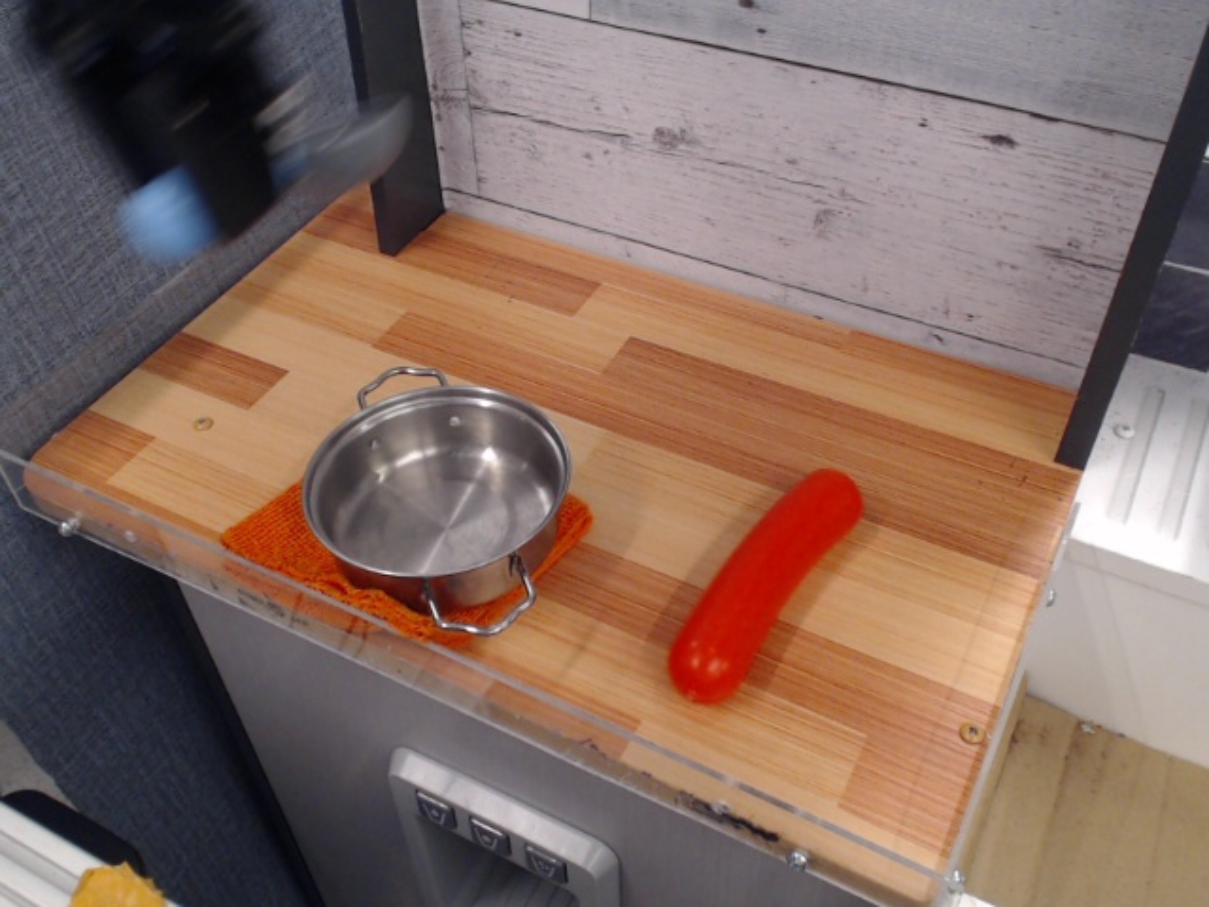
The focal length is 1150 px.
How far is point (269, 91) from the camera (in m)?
0.272
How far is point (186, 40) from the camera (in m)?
0.263
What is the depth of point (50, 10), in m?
0.281
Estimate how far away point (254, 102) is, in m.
0.272
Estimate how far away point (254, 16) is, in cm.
26.0
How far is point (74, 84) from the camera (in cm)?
29.8
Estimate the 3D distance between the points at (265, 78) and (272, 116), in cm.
0.9
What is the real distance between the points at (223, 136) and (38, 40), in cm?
7.1
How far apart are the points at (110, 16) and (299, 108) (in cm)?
4.7
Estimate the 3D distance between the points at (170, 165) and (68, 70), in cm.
4.0
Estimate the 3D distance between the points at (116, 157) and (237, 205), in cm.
4.5
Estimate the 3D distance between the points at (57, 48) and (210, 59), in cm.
5.1
